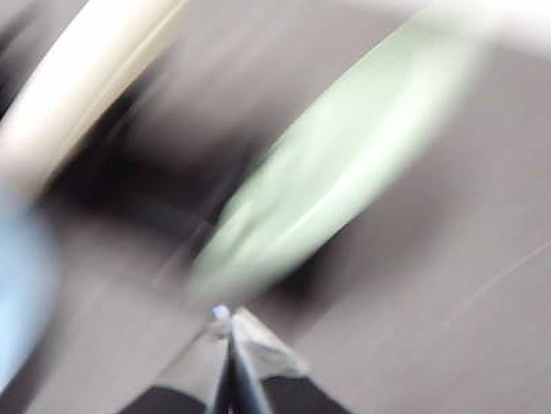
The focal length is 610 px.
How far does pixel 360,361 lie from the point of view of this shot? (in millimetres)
392 millimetres

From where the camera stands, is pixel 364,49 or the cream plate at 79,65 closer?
the cream plate at 79,65

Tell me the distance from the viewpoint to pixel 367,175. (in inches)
11.6 inches

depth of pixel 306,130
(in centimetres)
46.6 centimetres

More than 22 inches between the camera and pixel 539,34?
yes

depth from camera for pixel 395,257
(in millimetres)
461 millimetres

